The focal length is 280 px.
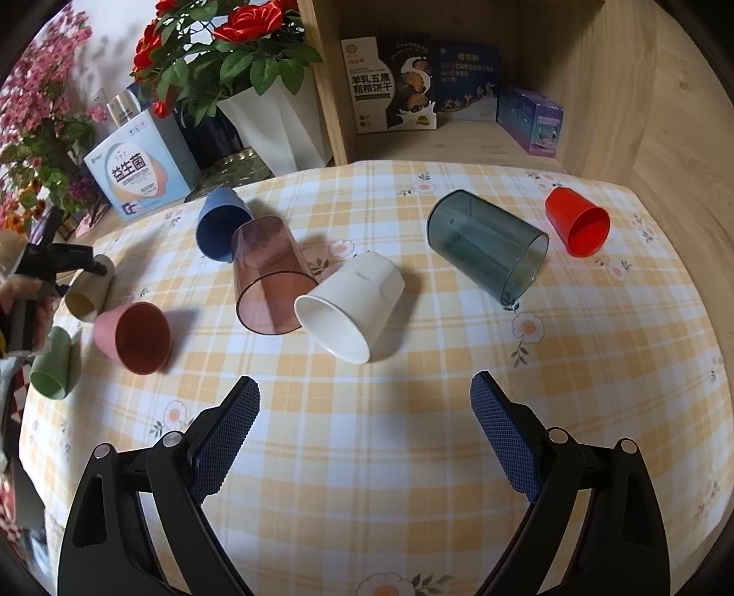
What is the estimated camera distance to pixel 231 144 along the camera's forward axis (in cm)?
56.7

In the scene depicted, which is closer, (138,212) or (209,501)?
(209,501)

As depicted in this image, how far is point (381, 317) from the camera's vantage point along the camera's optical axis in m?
0.191

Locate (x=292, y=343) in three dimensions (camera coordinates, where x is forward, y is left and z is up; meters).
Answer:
(0.232, 0.058, -0.032)

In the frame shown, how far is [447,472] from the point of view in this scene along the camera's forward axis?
157mm

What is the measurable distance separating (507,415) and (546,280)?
8.18 inches

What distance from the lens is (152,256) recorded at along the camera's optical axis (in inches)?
13.88

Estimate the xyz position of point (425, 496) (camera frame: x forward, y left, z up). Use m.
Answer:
(0.151, -0.041, -0.125)

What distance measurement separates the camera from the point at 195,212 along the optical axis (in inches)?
15.75

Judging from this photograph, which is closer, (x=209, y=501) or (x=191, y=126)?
(x=209, y=501)

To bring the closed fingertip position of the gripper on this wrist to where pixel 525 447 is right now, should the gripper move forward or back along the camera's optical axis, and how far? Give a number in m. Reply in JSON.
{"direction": "back", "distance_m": 0.065}

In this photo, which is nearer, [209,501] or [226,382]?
[209,501]

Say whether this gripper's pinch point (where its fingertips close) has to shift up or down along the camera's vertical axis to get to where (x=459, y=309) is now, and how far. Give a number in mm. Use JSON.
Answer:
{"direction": "up", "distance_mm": 33}

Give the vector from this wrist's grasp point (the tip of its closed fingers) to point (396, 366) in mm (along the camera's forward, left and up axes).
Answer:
(79, -24, -10)

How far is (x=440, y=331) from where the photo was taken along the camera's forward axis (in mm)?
219

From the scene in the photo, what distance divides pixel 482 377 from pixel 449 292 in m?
0.146

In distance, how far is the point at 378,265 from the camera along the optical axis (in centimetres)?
20.3

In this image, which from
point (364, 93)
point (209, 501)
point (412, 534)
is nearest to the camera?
point (412, 534)

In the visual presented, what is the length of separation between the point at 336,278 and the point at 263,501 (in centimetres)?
17.1

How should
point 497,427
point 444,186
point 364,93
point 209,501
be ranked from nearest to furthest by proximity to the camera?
point 497,427 → point 209,501 → point 444,186 → point 364,93

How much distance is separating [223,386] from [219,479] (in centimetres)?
16.4

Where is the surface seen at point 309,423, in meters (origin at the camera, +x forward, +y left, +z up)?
(0.191, 0.038, -0.086)

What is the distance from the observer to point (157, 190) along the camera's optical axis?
480 mm

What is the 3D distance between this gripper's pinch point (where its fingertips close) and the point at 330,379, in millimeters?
86

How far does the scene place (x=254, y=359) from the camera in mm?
228

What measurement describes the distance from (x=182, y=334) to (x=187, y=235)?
188 mm

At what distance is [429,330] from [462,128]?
519 millimetres
